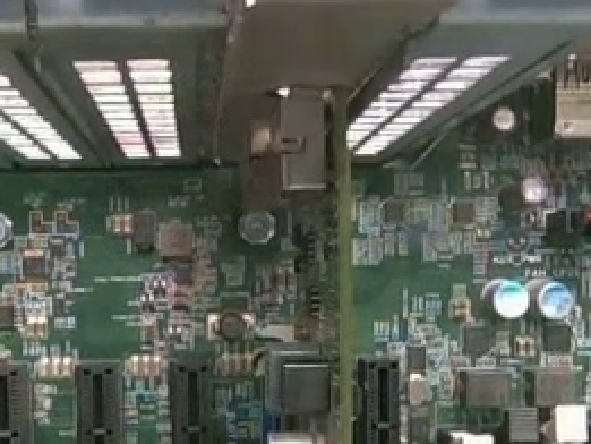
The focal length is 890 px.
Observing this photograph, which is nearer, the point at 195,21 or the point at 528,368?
the point at 195,21

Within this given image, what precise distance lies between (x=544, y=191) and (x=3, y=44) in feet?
0.441

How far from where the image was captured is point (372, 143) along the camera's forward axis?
0.177 m

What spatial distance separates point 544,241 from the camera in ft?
0.679

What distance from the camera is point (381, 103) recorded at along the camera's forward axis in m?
0.136

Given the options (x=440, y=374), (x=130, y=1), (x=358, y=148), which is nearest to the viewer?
(x=130, y=1)

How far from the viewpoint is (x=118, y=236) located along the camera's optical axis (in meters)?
0.198

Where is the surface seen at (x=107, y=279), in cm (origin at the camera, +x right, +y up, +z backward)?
(-4.2, -1.3, -19.7)

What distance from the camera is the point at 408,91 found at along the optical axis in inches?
5.11

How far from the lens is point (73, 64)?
0.352 feet

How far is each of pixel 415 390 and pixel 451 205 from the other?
4.3cm

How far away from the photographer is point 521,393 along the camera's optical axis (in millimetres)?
203

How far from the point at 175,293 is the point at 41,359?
0.109 feet

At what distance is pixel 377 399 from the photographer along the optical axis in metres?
0.195

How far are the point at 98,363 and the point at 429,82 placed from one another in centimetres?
10.4

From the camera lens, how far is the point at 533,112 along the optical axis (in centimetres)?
19.9

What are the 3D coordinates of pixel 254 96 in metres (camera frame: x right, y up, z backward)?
(-0.006, 0.017, -0.124)

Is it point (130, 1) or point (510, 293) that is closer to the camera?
point (130, 1)

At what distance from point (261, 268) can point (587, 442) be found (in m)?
0.082

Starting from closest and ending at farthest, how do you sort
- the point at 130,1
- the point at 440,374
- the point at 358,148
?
the point at 130,1, the point at 358,148, the point at 440,374

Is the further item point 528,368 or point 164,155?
point 528,368

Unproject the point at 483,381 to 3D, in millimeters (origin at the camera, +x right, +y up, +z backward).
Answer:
(42, -36, -200)

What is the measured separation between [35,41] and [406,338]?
126mm
